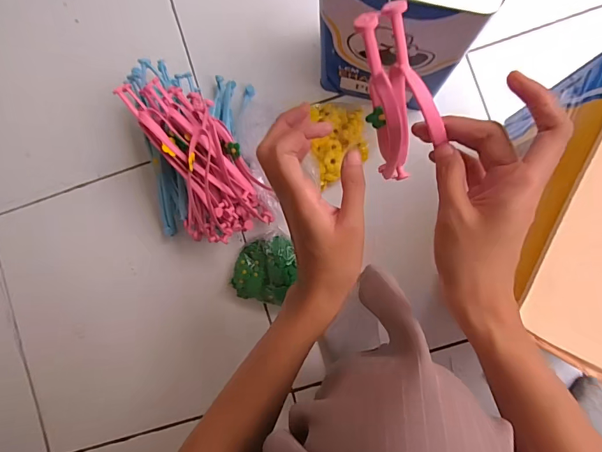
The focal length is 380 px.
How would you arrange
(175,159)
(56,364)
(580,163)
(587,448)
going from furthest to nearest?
(56,364) > (175,159) > (580,163) > (587,448)

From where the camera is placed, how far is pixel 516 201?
8.42 inches

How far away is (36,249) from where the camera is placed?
59.0 cm

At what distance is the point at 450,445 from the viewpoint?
170 millimetres

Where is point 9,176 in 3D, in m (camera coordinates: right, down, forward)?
(-0.505, -0.086, 0.645)

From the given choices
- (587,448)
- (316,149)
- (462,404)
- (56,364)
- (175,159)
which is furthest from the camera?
(56,364)

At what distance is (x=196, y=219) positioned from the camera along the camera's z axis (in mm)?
509

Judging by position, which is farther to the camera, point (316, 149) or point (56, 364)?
point (56, 364)

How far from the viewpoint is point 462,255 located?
0.226 metres

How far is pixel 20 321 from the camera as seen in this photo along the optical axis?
58.7cm

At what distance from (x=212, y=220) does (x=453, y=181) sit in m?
0.348

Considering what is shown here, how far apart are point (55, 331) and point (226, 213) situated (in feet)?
1.215

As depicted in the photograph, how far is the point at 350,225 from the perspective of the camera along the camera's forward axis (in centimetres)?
26.3

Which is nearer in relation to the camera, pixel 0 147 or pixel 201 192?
pixel 201 192

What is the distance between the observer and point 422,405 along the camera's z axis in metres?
0.183

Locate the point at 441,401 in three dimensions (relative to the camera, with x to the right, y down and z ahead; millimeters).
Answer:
(68, 85, 187)

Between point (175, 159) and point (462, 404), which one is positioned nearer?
point (462, 404)

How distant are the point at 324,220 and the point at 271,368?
0.119 m

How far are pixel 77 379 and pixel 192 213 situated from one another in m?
0.378

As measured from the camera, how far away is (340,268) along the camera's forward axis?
268 millimetres

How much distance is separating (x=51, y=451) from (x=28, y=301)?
236 mm

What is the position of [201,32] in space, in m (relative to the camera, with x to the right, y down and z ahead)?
(-0.159, -0.309, 0.606)

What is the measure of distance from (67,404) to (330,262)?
59.5cm
